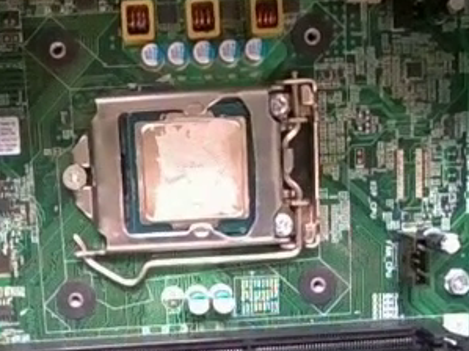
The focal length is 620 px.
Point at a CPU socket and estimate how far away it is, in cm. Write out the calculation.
Position in the image: (178, 170)
Edges: (72, 191), (317, 170)
Size in pixels = √((317 - 72)² + (191 - 170)²) = 246 px
Physical size ≈ 7.4 cm
Depth = focal length × physical size / size in pixels = 620 × 7.4 / 246 = 18.7 cm
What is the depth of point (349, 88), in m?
0.18
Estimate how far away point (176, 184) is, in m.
0.18
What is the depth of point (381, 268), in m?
0.19
